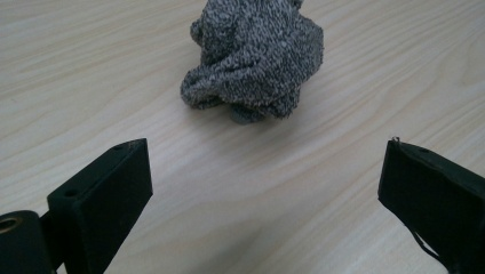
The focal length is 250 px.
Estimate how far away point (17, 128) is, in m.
0.164
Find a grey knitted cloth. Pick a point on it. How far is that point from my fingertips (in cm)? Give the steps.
Where the fingertips would meet: pixel (263, 153), depth ≈ 11.4 cm
Grey knitted cloth: pixel (260, 42), depth ≈ 12.5 cm
Ahead = object depth - fingertip depth = 12.5 - 11.4 = 1.1 cm
Right of the fingertips ≈ -0.1 cm
Down from the fingertips ≈ -5.5 cm
Total distance = sqrt(ahead^2 + right^2 + down^2) = sqrt(1.1^2 + (-0.1)^2 + (-5.5)^2) = 5.6 cm
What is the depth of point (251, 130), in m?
0.172
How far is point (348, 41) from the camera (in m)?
0.218
